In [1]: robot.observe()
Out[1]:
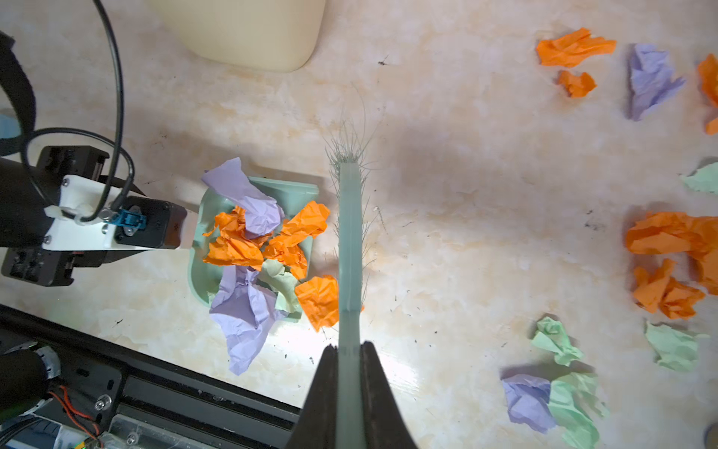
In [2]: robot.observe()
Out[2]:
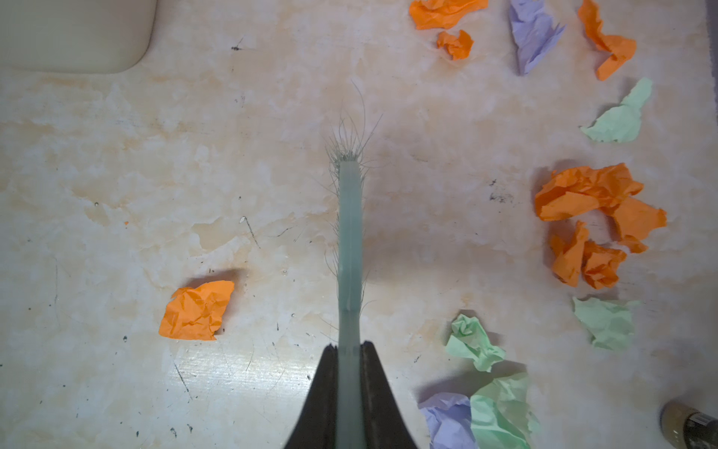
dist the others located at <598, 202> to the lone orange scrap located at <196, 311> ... 15.2 in
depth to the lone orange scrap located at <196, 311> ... 8.9 in
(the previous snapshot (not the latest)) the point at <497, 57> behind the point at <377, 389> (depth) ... 10.2 in
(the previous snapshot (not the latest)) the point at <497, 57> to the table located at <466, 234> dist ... 8.8 in
